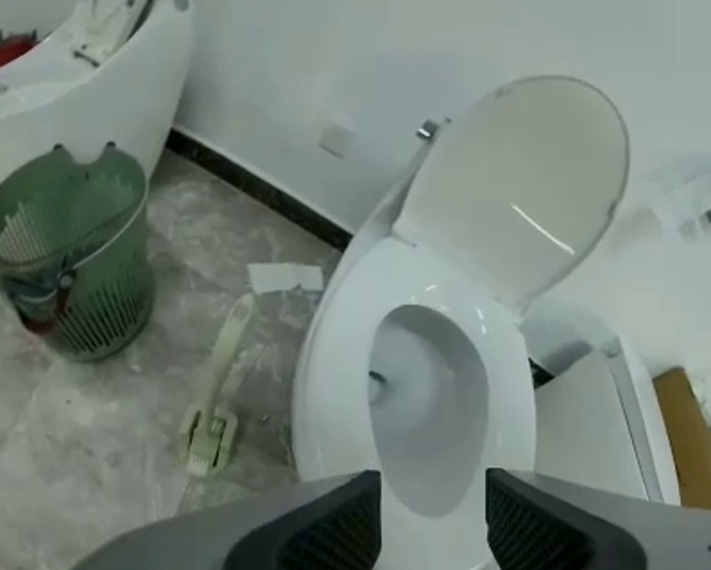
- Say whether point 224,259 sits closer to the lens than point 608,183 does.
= nope
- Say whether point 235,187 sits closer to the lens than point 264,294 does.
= nope
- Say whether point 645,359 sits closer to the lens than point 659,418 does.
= nope
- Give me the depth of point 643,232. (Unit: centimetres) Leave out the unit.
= 57.8
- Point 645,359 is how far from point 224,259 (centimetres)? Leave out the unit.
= 179.9
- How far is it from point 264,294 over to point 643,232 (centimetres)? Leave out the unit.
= 121.9
